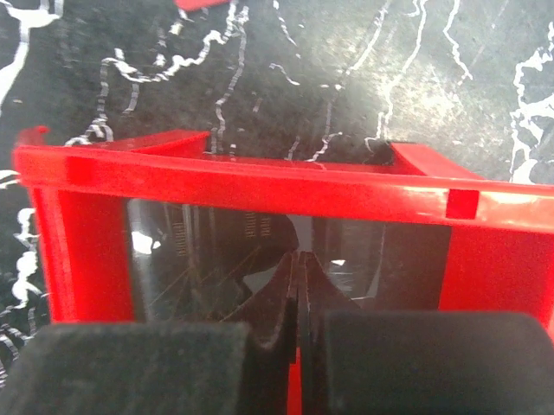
Operator: Looking at this photo, would you say the spot at pixel 417,221 is nearer to the camera than the spot at pixel 8,355? Yes or no?
Robot: Yes
Operator: distance from camera to the spot at pixel 1,214?
Robot: Roughly 192 mm.
Operator: The spot at pixel 526,18 and the spot at pixel 138,117: which one is nearer to the camera?
Robot: It's the spot at pixel 526,18.
Operator: How much distance separates the camera from the spot at pixel 300,92?
Robot: Estimated at 155 mm.
Operator: How far is the spot at pixel 8,355 away from the spot at pixel 526,18?
Robot: 300 mm or so.
Operator: Is the spot at pixel 102,267 less than 300 mm from the camera? Yes or no?
Robot: Yes
